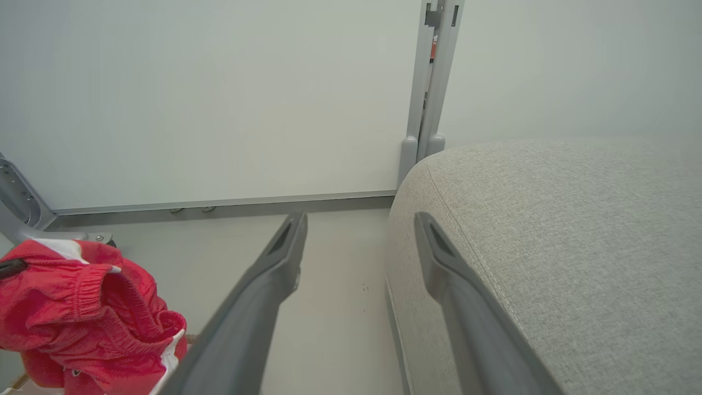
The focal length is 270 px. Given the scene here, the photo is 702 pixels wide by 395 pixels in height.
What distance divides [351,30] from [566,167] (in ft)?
1.507

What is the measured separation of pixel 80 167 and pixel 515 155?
0.961 meters

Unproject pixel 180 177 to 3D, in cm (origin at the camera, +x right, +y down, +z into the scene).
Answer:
(-45.2, -10.3, 70.0)

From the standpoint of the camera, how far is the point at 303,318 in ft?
1.871

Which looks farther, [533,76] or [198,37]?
[533,76]

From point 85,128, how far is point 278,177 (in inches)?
17.90

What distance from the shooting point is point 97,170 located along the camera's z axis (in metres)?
0.667

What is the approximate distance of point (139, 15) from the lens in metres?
0.481

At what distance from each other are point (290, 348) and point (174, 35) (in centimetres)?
65.2

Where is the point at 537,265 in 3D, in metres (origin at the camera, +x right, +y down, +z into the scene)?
(0.156, 0.041, 0.221)

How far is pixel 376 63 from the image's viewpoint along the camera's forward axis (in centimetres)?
57.2

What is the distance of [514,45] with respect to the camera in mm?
566

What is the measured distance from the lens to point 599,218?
0.241 m

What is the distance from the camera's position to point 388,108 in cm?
63.4

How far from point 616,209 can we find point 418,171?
0.227 meters

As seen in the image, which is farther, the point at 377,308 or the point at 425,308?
the point at 377,308

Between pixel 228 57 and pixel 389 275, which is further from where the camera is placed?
pixel 228 57

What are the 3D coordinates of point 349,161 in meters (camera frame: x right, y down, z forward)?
(-0.006, -0.147, 0.712)

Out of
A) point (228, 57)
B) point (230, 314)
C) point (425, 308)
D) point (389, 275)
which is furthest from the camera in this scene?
point (228, 57)

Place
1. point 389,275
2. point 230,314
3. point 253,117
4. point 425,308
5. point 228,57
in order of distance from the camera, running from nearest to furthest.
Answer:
point 230,314, point 425,308, point 389,275, point 228,57, point 253,117

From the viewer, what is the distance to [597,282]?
0.196 metres

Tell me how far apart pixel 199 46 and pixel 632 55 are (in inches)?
37.73

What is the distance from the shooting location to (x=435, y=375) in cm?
26.8
